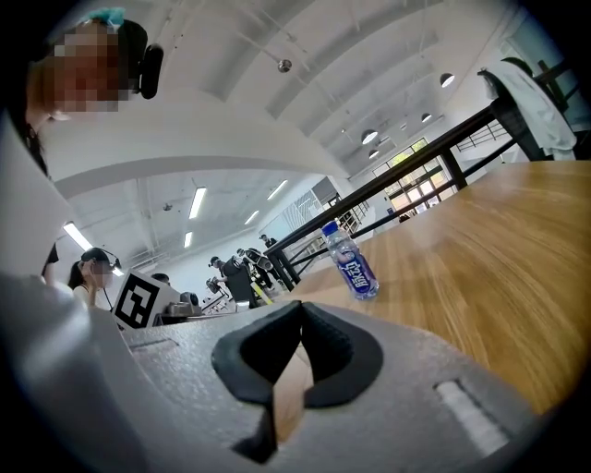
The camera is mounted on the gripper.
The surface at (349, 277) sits 0.31 m from the camera.
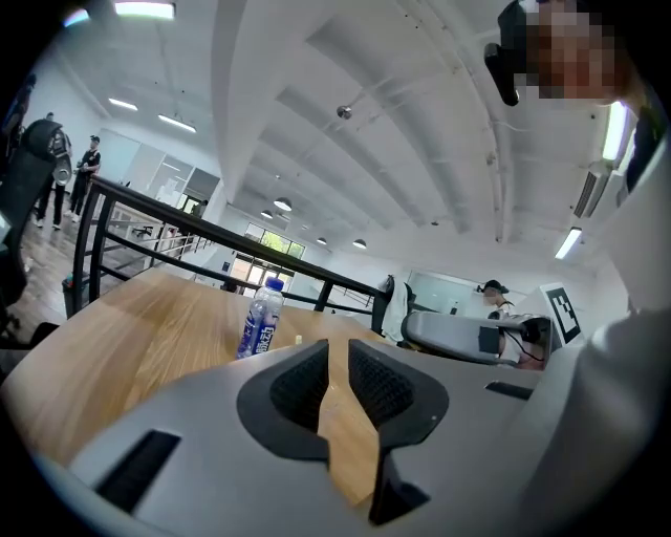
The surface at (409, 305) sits 1.27 m from the camera.
